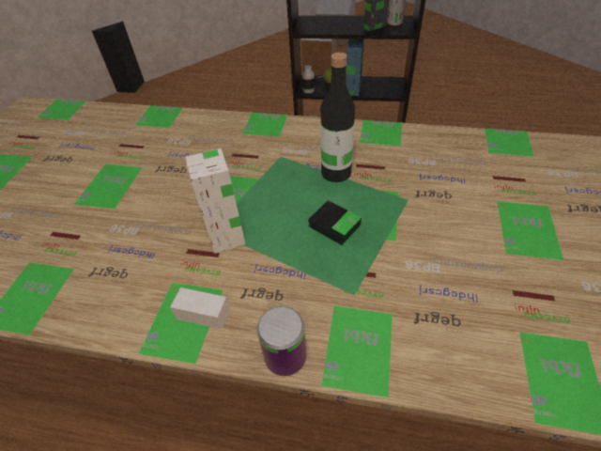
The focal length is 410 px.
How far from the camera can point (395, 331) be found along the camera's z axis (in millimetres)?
741

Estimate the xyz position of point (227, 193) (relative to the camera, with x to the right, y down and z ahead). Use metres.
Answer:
(-0.136, -0.061, 0.771)

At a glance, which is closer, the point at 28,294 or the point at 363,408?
the point at 28,294

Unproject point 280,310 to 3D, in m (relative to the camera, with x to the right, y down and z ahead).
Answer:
(-0.032, 0.135, 0.655)

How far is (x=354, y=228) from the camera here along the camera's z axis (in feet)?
2.922

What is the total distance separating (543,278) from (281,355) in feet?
1.765

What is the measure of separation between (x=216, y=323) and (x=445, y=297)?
432mm

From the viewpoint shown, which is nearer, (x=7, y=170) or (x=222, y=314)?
(x=222, y=314)

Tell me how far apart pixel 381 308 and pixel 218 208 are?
1.195ft

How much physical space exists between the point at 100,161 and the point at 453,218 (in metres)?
0.914

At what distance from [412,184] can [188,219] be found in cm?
53.9

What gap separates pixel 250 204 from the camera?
3.193 feet

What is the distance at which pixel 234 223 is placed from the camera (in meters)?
0.833

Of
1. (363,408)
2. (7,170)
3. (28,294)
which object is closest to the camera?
(28,294)

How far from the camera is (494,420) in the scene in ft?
2.083

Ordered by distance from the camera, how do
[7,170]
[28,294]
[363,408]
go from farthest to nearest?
[363,408] > [7,170] > [28,294]

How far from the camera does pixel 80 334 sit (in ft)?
2.513

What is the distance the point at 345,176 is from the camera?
3.284 feet

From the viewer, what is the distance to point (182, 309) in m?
0.740

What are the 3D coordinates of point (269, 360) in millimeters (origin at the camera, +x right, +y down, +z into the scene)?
(-51, 217, 661)

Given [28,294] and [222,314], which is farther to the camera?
[28,294]

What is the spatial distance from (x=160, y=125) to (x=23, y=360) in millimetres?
1216

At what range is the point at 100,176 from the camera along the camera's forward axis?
1.069m
